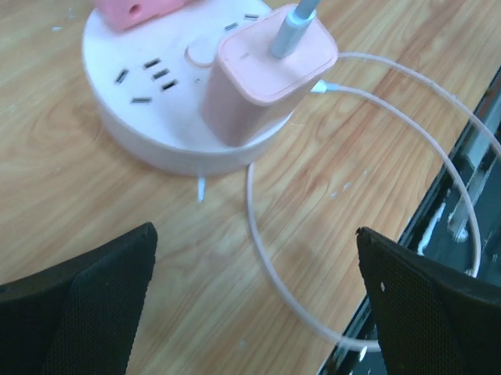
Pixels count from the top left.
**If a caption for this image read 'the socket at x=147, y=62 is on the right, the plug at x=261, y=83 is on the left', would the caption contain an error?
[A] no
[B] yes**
[B] yes

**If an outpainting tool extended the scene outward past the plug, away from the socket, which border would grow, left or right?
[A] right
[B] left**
[A] right

